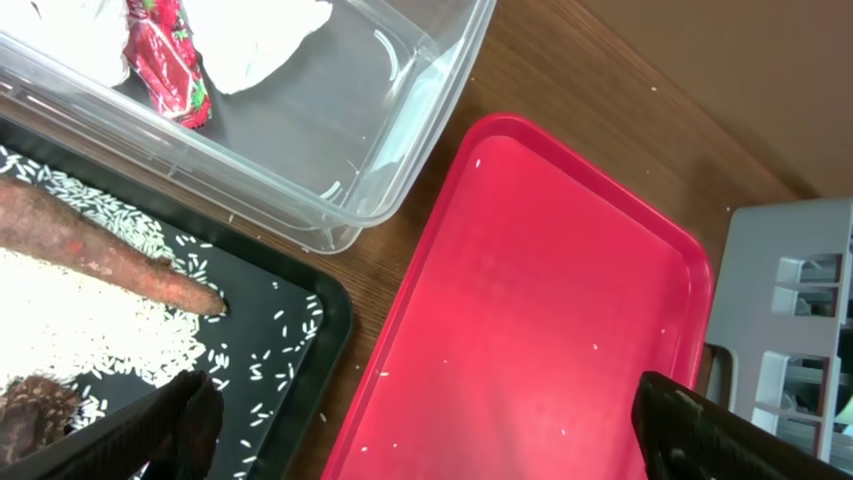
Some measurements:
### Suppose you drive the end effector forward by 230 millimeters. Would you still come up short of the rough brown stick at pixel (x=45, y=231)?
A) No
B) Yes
A

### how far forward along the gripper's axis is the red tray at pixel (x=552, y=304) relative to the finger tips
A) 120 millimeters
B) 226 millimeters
B

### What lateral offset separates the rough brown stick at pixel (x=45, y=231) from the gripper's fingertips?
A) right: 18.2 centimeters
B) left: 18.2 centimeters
B

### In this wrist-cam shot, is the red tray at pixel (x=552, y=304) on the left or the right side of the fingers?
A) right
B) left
A

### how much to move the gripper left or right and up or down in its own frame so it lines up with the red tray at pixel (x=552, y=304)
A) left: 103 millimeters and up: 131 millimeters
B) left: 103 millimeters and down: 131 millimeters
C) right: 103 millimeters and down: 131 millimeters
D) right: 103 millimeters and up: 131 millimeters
C

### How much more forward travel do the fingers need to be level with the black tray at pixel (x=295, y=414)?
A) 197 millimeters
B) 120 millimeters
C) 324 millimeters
B

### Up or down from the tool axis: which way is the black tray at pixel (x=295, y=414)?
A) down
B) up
A

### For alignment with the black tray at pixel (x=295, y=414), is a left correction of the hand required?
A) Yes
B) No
A

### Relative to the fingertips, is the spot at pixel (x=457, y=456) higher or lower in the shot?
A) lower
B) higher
A

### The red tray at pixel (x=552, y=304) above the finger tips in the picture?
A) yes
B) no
A

